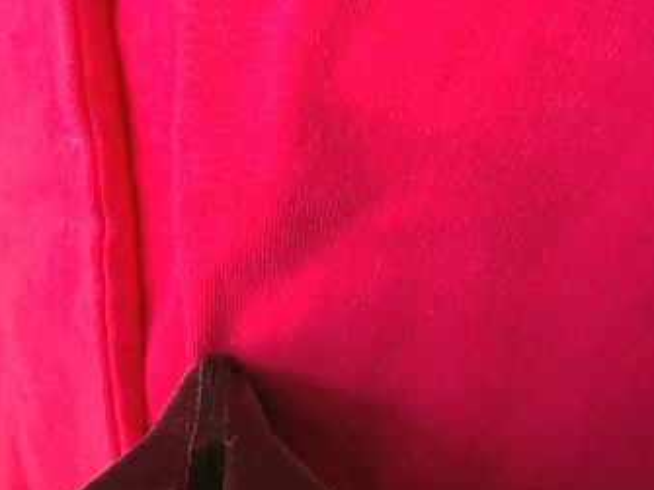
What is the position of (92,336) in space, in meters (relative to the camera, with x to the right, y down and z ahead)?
(-0.052, 0.020, 0.166)

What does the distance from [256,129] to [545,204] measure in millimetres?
43

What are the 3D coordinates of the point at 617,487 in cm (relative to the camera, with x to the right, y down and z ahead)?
(3.6, 3.0, 9.6)

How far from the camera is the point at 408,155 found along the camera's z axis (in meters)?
0.099

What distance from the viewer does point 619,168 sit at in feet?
0.275

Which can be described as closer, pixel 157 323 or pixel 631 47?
pixel 631 47

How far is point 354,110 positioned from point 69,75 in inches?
2.61

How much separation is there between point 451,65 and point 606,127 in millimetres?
19

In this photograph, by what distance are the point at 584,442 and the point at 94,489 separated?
0.198 feet

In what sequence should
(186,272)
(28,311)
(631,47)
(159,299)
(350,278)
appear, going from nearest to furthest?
(631,47) < (350,278) < (186,272) < (159,299) < (28,311)

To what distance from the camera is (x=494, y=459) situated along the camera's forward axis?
108 millimetres

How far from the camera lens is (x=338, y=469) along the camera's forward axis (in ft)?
0.421

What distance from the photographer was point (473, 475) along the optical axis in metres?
0.111

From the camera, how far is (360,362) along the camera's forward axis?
0.116 meters

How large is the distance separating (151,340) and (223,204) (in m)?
0.052

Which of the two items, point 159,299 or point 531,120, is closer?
point 531,120

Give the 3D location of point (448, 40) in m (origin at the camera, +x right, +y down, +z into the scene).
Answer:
(0.014, -0.023, 0.091)

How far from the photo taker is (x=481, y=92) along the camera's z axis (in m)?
0.090

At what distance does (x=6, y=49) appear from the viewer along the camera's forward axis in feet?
0.510

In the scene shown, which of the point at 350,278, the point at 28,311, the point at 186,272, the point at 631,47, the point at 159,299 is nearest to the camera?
the point at 631,47

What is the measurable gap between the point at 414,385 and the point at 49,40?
93mm

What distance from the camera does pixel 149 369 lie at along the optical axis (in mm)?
165

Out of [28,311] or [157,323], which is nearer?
[157,323]
